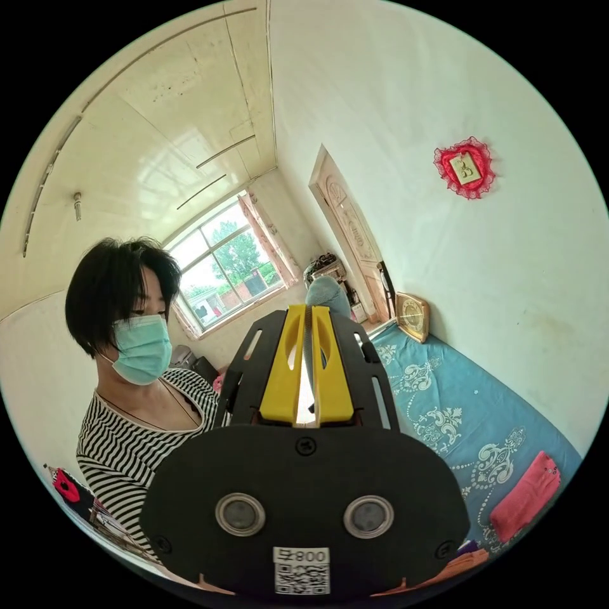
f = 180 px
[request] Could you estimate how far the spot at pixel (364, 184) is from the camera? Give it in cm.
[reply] 120.2cm.
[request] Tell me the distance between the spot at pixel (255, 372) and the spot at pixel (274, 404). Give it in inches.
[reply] 0.7in.
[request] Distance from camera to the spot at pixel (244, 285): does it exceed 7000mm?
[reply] No.
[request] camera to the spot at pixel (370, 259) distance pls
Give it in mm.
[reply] 2133mm.
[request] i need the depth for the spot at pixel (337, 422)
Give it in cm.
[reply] 5.9cm.
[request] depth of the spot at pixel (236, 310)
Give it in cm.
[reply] 434.7cm.
